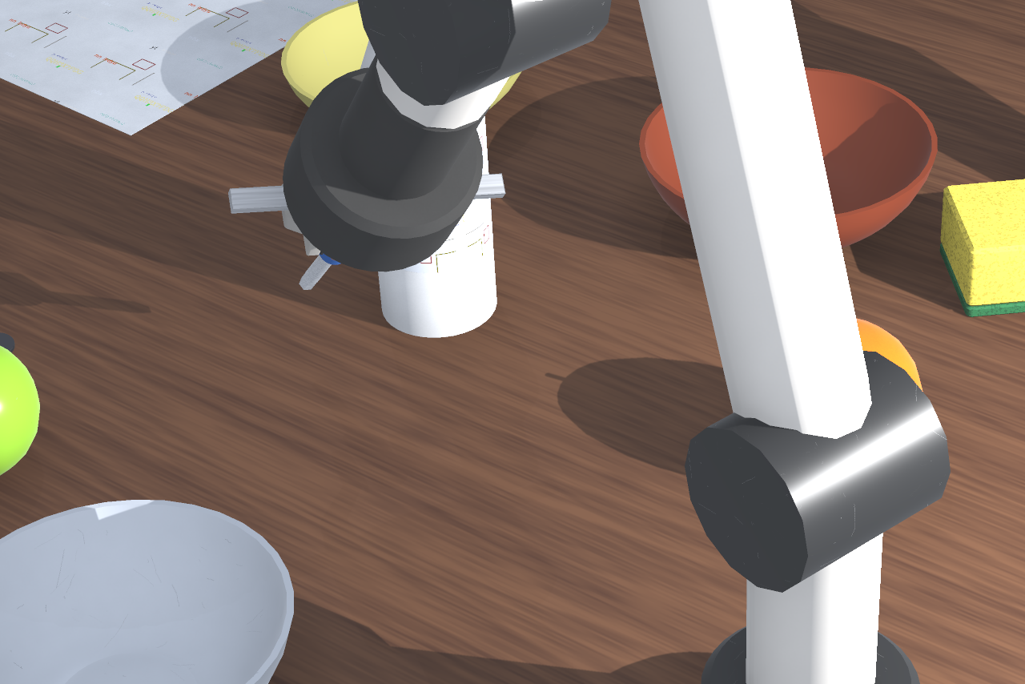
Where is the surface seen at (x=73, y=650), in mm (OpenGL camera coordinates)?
(-191, -134, -1054)

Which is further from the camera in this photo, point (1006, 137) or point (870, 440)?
point (1006, 137)

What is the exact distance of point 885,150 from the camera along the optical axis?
4.333 feet

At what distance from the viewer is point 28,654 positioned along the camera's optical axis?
1.04 meters

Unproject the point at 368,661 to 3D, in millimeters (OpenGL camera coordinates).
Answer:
(-62, -138, -1047)

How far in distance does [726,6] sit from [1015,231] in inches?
17.26

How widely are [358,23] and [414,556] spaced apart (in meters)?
0.46

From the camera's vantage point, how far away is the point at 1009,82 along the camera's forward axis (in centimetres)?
141.7

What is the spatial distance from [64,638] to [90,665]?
17mm

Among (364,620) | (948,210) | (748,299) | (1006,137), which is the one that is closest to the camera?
(748,299)

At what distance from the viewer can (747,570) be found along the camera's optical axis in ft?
2.98

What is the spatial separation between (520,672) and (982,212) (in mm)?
369

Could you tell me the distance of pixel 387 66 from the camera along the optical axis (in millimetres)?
938

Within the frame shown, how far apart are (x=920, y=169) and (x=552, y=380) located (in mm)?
237

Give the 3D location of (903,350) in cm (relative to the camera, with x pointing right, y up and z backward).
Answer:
(17.9, -0.4, -111.1)

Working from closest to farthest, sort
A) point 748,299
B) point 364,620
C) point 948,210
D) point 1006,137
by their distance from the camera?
point 748,299 → point 364,620 → point 948,210 → point 1006,137

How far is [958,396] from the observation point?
1.18m

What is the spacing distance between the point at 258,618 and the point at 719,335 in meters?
0.27

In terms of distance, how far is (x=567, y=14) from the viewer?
3.003ft

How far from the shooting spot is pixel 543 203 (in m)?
1.34

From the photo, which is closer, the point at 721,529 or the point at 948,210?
the point at 721,529

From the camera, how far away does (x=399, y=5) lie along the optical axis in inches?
35.87
